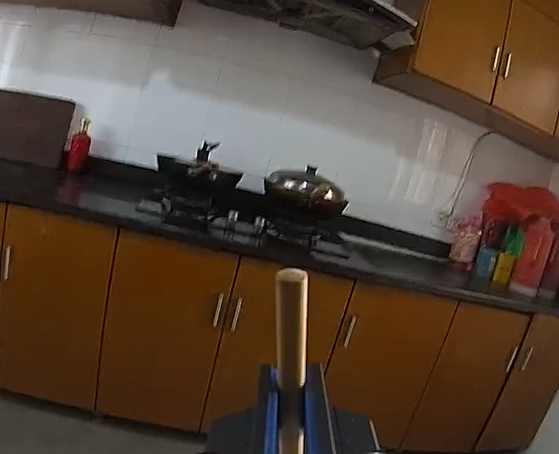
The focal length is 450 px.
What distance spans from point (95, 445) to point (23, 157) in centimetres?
118.2

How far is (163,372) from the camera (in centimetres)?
141.2

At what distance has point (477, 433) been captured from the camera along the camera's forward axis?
1.674 metres

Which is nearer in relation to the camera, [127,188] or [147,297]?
[147,297]

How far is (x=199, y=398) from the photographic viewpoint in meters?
1.450

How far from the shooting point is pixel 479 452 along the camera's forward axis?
1802 mm

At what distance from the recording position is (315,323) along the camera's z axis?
1.457 m

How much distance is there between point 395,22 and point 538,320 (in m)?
1.285

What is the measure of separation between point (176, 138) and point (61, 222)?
2.337 feet

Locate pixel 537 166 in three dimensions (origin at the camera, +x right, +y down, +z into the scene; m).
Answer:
(1.374, -0.350, 2.124)

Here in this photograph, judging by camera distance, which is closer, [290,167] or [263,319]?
[263,319]

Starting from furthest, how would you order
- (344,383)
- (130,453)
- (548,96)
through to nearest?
(548,96), (344,383), (130,453)

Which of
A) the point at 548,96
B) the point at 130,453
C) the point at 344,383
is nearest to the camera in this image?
the point at 130,453

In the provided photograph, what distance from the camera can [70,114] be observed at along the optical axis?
1708 mm

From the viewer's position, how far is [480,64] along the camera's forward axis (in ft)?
5.231

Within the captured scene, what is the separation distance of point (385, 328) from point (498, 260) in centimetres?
81.5

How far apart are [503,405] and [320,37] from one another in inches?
70.44

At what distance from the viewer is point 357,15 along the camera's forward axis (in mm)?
1462

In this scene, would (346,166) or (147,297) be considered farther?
(346,166)

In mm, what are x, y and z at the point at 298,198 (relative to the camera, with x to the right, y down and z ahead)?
(68, -100, 1574)

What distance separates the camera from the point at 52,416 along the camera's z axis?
54.07 inches

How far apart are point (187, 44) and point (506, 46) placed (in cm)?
133.0

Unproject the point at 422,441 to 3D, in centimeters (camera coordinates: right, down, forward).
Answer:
(58.8, 87.5, 163.6)
